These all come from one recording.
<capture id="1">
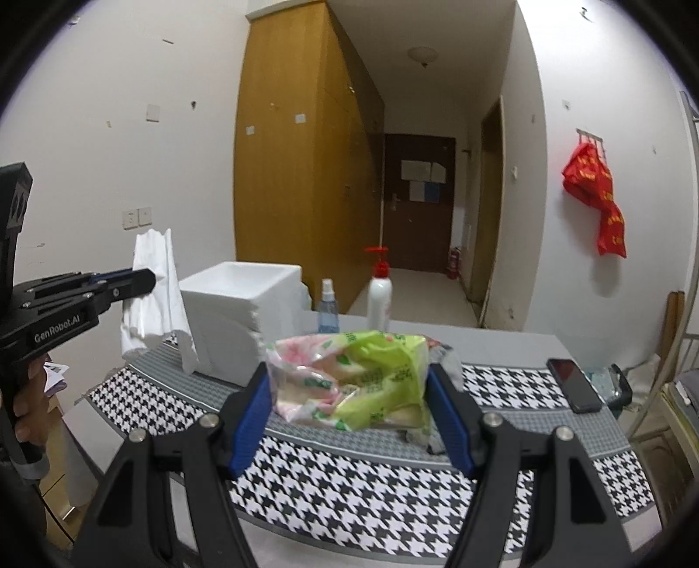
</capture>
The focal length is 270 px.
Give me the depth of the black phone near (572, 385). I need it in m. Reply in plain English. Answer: It's 0.35 m away.
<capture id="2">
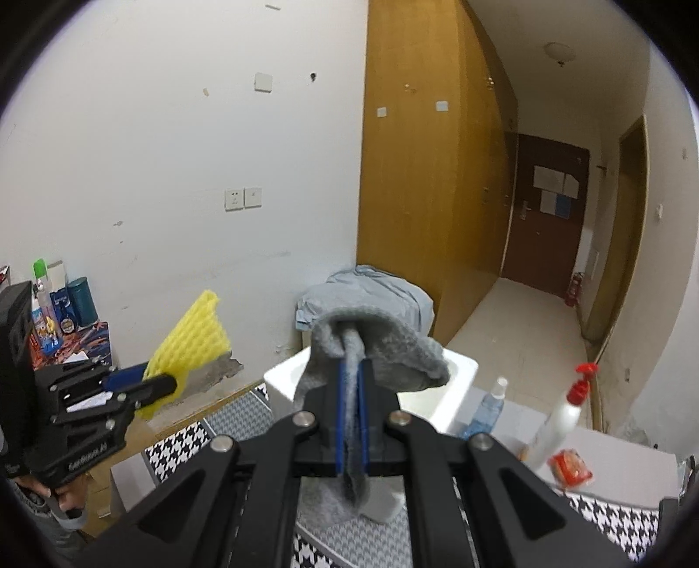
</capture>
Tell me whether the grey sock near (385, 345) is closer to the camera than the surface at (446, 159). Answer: yes
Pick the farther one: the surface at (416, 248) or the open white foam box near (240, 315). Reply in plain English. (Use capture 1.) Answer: That would be the surface at (416, 248).
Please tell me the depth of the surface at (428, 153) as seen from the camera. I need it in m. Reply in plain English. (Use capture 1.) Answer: Roughly 3.34 m from the viewpoint.
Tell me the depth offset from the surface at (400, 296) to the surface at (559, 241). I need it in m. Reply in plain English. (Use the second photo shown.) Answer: The gap is 1.29 m.
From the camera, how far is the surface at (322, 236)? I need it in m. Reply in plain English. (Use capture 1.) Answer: The camera is 1.70 m from the surface at (322, 236).
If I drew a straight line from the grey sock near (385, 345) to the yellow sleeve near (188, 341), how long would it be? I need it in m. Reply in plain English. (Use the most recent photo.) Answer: Looks like 0.14 m.
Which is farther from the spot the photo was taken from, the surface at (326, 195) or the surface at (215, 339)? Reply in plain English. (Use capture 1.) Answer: The farther one is the surface at (326, 195).
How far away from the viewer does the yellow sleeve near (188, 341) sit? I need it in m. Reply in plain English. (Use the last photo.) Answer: Roughly 0.16 m from the viewpoint.
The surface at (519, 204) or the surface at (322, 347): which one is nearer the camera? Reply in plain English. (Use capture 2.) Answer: Should be the surface at (322, 347).
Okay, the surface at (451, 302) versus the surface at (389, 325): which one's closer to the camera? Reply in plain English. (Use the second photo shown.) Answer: The surface at (389, 325) sits closer.
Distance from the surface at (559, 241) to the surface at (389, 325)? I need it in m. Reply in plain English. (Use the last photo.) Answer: Estimated: 3.79 m.
